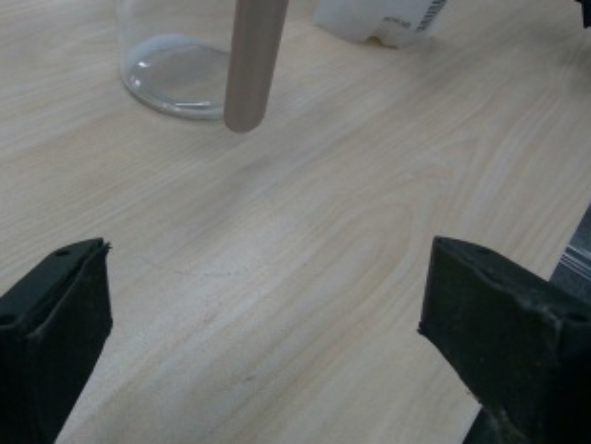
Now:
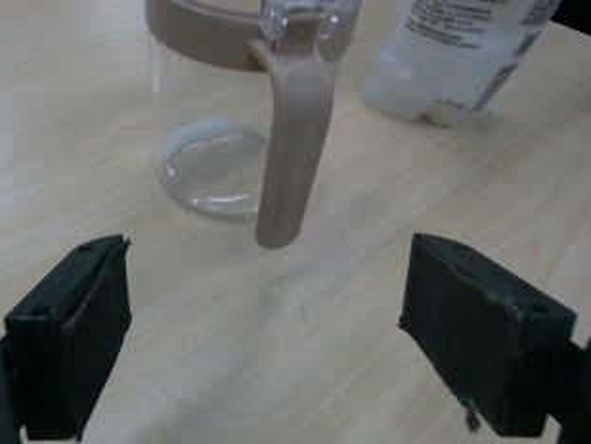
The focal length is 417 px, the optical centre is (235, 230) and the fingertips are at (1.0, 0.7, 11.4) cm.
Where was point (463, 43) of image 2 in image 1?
out of view
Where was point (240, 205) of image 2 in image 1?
[205, 108]
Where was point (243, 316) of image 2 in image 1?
[215, 198]
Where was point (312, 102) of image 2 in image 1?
out of view
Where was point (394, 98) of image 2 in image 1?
[347, 18]
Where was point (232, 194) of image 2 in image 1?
[196, 99]
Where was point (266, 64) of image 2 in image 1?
out of view
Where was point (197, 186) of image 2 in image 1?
[163, 90]
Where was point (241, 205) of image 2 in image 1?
[207, 108]
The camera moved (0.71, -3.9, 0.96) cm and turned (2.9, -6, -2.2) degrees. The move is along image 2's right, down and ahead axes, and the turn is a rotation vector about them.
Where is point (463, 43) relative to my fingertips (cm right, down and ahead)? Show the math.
Same point in image 1: out of view, so can't triangulate
Depth by eye ≈ 21.7 cm
Right of the camera ≈ 12.0 cm
Down from the camera ≈ -9.9 cm
From the fingertips = (right, down, depth) − fingertips = (12.0, -9.9, 21.7) − (1.0, 0.7, 11.4) = (11.0, -10.6, 10.3) cm
If I closed now, would that point be between the fingertips? no
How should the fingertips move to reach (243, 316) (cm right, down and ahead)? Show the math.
Same point in image 1: (215, 198)
Lens distortion: small
Corrected for the turn = (215, 198) rotated by (-2.9, 6, 2.2) degrees = (260, 219)
Shift in y = 219 − 316 = -97 px
Pixels from centre = 219 − 230 = -11 px
Depth = (focal length × move down − pixels from centre × move ahead) ÷ shift = (417 × (-3.9) − (-11) × 0.96) ÷ (-97) = (-1626.3 − (-10.56)) ÷ (-97) = -1615.74 ÷ (-97) = 16.7 cm
Right of the camera = (x − centre x) × depth ÷ focal length = (243 − 235) × 16.7 ÷ 417 = 0.3 cm
Down from the camera = (y − centre y) × depth ÷ focal length = (316 − 230) × 16.7 ÷ 417 = 3.4 cm
From the fingertips = (right, down, depth) − fingertips = (0.3, 3.4, 16.7) − (1.0, 0.7, 11.4) = (-0.7, 2.7, 5.3) cm
If I closed now, would that point be between the fingertips? no
